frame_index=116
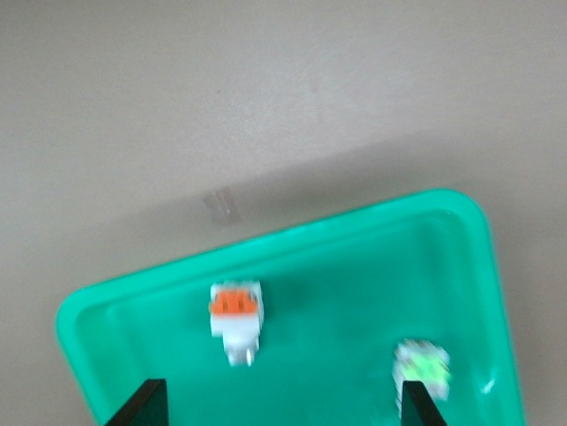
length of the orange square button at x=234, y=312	6 cm
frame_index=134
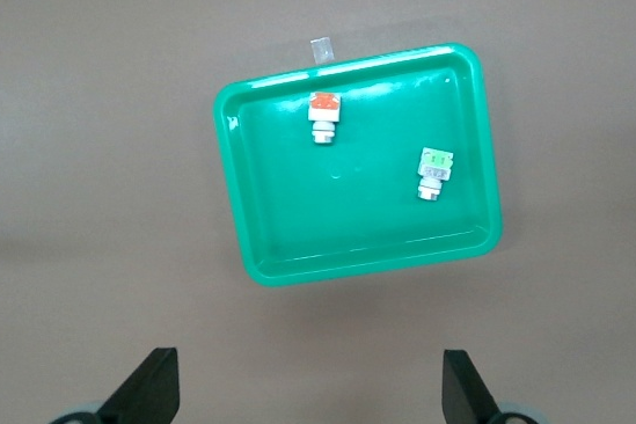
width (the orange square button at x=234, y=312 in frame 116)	4 cm
